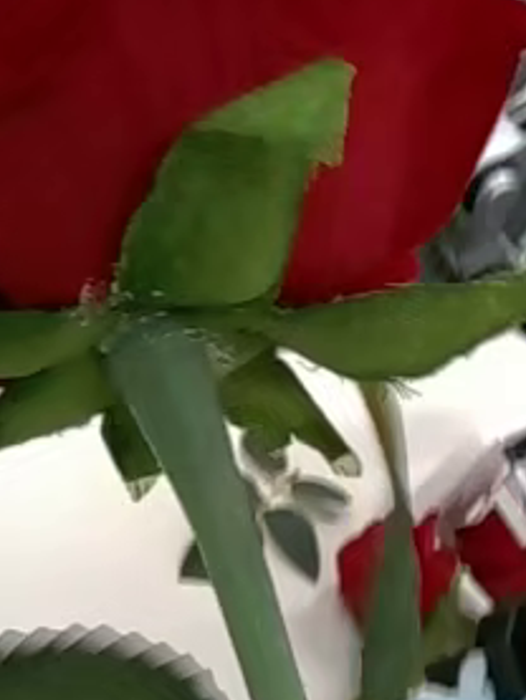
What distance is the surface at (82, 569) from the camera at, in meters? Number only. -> 0.539
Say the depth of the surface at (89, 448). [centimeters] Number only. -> 61.6
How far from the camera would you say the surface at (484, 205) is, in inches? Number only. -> 85.3
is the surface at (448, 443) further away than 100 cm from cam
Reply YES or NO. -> NO
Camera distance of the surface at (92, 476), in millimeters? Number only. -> 599
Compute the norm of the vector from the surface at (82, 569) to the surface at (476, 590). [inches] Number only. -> 10.4
